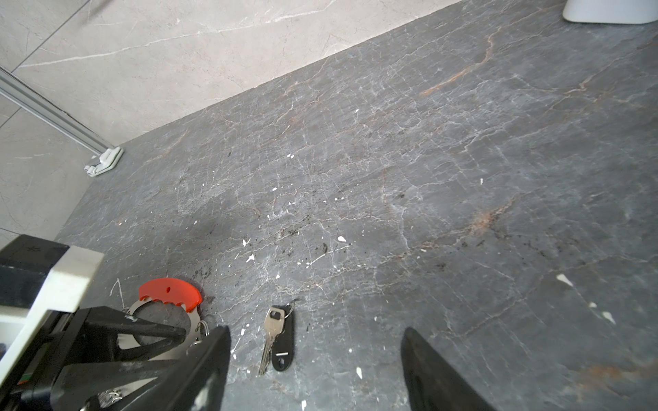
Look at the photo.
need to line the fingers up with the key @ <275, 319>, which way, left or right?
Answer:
left
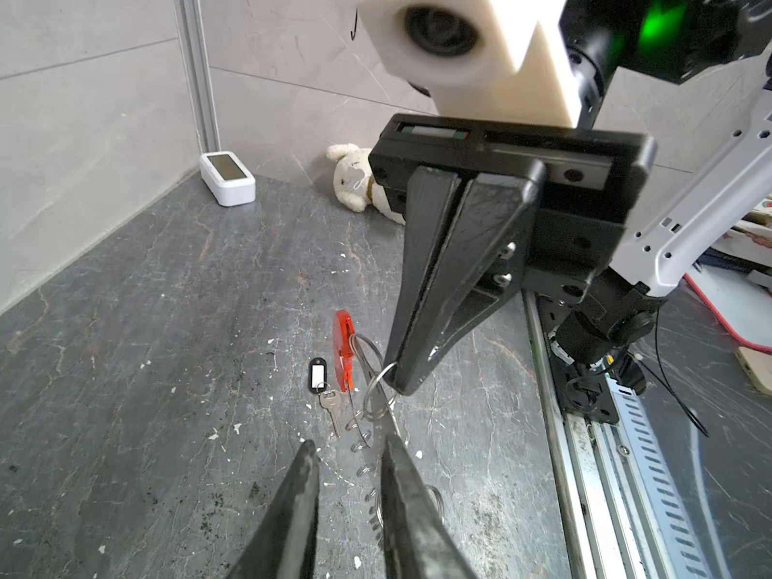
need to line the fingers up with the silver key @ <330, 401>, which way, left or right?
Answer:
left
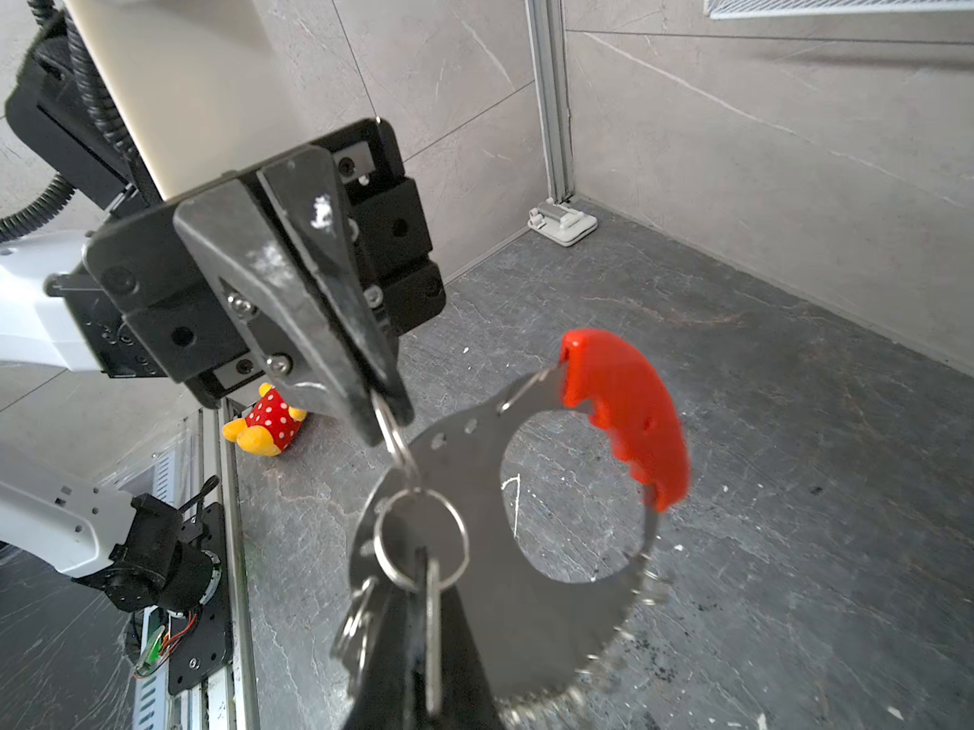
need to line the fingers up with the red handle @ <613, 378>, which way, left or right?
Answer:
right
